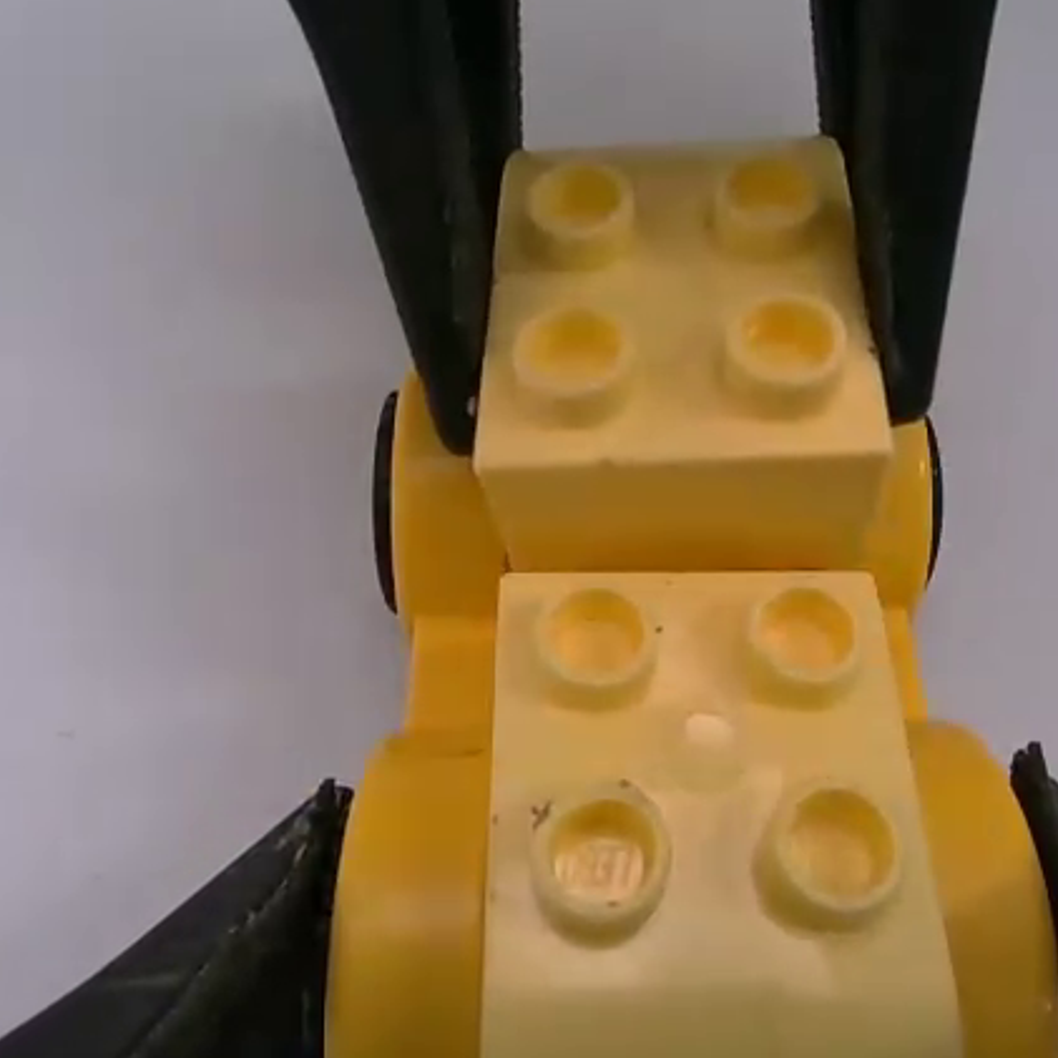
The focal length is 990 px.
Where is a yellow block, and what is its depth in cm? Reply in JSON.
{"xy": [712, 898], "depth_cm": 6.7}
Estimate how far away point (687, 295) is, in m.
0.086
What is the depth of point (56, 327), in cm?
15.3
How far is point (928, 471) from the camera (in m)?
0.102
